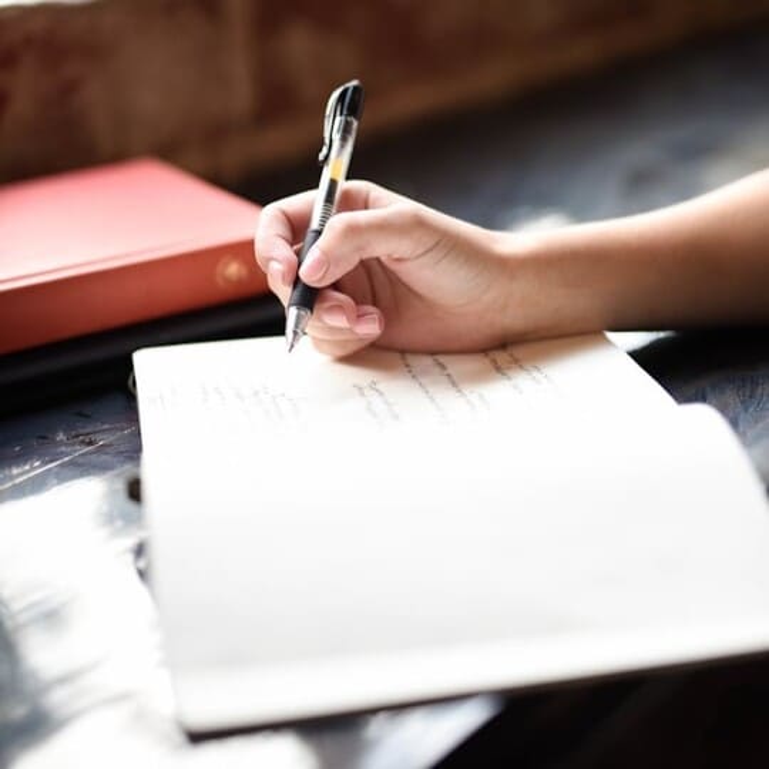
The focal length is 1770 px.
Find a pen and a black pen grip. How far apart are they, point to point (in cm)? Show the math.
Pen: at (326, 194), depth ≈ 87.7 cm
Black pen grip: at (299, 286), depth ≈ 85.2 cm
Gap in the image plane ≈ 4.9 cm
Depth gap = 87.7 − 85.2 = 2.5 cm
Total distance = √(gap in the image plane² + depth gap²) = √(4.9² + 2.5²) = 5.5 cm
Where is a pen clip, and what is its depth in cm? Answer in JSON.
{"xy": [329, 123], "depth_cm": 89.7}
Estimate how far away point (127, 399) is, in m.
0.879
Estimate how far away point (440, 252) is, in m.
0.865
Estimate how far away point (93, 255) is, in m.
0.904
